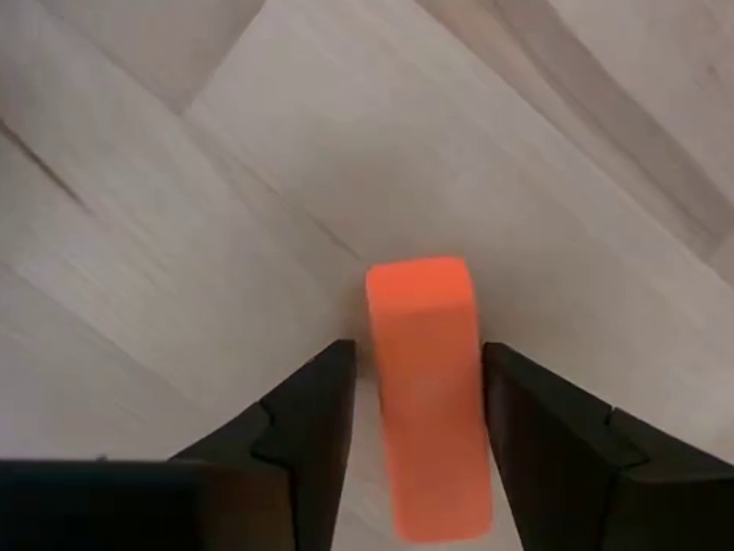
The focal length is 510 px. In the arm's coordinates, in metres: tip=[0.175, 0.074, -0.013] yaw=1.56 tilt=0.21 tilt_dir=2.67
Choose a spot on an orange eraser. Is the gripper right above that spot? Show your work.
Orange eraser: pixel (421, 299)
Going straight down, the gripper lands at: (416, 363)
Offset right in the image ≈ -0.002 m
Offset up in the image ≈ 0.017 m
Image right, in the arm's axes = (cos(yaw), sin(yaw)) = (cos(1.56), sin(1.56)) = (0.011, 1.000)
Image up, in the arm's axes = (-sin(yaw), cos(yaw)) = (-1.000, 0.011)
Move = offset right × image right + offset up × image up = -0.002 × (0.011, 1.000) + 0.017 × (-1.000, 0.011) = (-0.017, -0.002) m
New position = tip + move = (0.175, 0.074) + (-0.017, -0.002) = (0.158, 0.072) m
Distance to move = √((-0.017)² + (-0.002)²) = 0.017 m
Lined up (within 0.02 m)? 0.017 < 0.02, so yes
